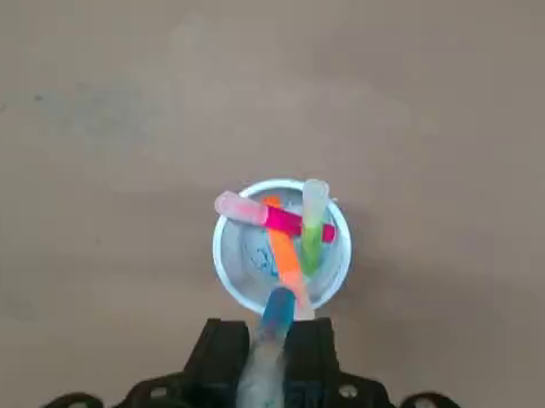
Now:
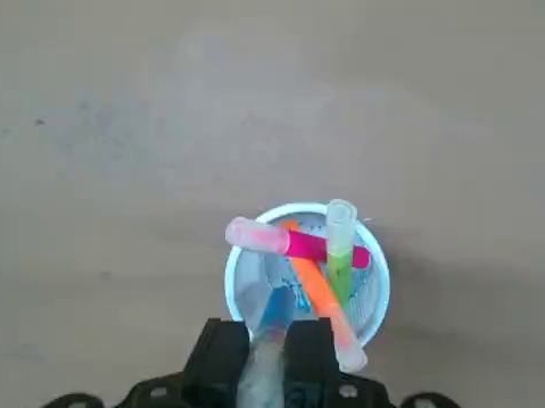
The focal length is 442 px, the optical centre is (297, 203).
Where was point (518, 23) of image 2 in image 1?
[470, 37]
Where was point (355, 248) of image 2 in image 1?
[325, 224]
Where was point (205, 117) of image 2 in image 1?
[195, 103]
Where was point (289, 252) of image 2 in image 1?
[266, 225]
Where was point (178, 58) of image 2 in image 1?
[172, 49]
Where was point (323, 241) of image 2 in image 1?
[297, 217]
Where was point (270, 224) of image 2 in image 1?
[250, 198]
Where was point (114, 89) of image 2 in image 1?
[111, 73]
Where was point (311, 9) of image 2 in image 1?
[294, 13]
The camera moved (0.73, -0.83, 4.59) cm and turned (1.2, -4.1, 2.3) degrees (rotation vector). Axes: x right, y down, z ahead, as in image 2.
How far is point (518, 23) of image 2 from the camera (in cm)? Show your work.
Same point in image 1: (470, 37)
Lens distortion: small
Corrected for the turn = (470, 37) rotated by (-1.2, 4.1, -2.3) degrees = (499, 35)
Parallax in x = 499 - 518 = -19 px
Pixels from centre = 499 - 297 = 202 px
Depth = (focal length * move right - pixels from centre * move ahead) / parallax = (442 * 0.73 - 202 * 4.59) / (-19) = (322.66 - 927.18) / (-19) = -604.52 / (-19) = 31.8 cm
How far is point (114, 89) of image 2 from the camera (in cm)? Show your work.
Same point in image 1: (111, 73)
Lens distortion: small
Corrected for the turn = (111, 73) rotated by (-1.2, 4.1, -2.3) degrees = (143, 93)
Parallax in x = 143 - 114 = 29 px
Pixels from centre = 143 - 297 = -154 px
Depth = (focal length * move right - pixels from centre * move ahead) / parallax = (442 * 0.73 - (-154) * 4.59) / 29 = (322.66 - (-706.86)) / 29 = 1029.52 / 29 = 35.5 cm
